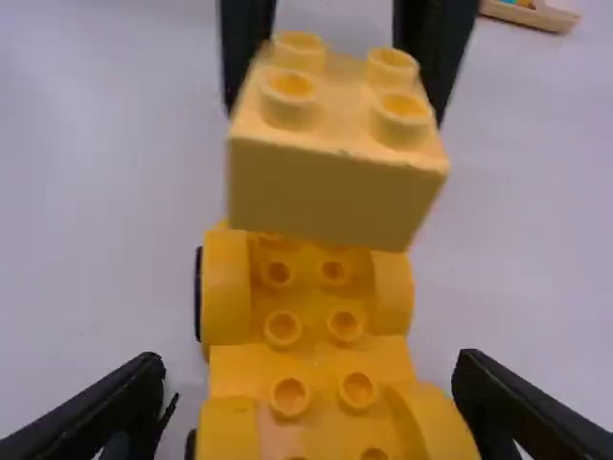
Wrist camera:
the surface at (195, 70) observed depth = 20.6 centimeters
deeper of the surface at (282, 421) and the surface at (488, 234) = The surface at (488, 234)
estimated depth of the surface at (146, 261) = 12.6 centimeters
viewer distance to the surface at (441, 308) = 13.6 centimeters
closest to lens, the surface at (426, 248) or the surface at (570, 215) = The surface at (426, 248)
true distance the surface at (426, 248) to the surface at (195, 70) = 15.5 centimeters
